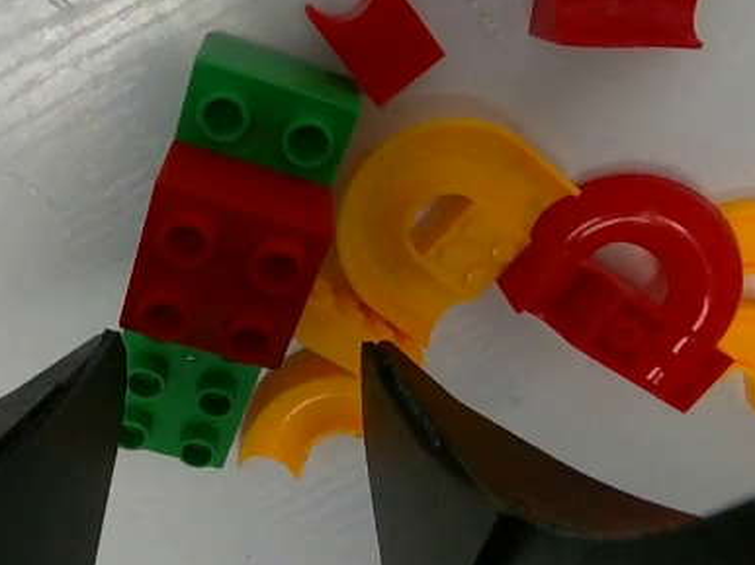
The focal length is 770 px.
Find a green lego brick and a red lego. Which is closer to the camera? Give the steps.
Green lego brick: at (259, 106), depth ≈ 13.9 cm
Red lego: at (658, 345), depth ≈ 16.2 cm
Comparison: 13.9 < 16.2
Closer: green lego brick
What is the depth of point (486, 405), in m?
0.188
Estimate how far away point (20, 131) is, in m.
0.162
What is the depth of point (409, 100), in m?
0.159
